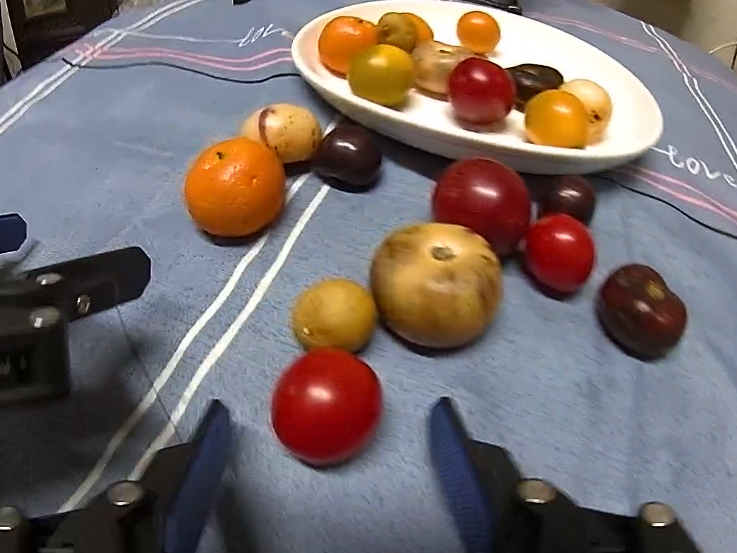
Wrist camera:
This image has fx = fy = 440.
[request] In the image, is the red tomato @ 328,396 down or up with respect to the dark wrinkled fruit @ 642,313?
[reply] down
[request] The dark wrinkled fruit @ 642,313 stays where it is. Does the orange @ 234,186 need to be moved left or right to reach it?
[reply] right
[request] To bring the dark wrinkled fruit @ 642,313 to the red tomato @ 328,396, should the robot move it toward the left or the right side of the image?
[reply] left
[request] Image-space vertical direction needed to move the orange @ 234,186 onto the red tomato @ 328,396: up or down?
[reply] down
[request] From this view, does the red tomato @ 328,396 appear narrower than 5.9 centimetres? Answer yes or no.
[reply] yes
[request] With the gripper camera view in mind, would the orange @ 234,186 be narrower than 3 centimetres? Answer yes or no.
[reply] no
[request] If the orange @ 234,186 were pushed to the red tomato @ 328,396, would it move closer to the viewer or farther from the viewer?
[reply] closer
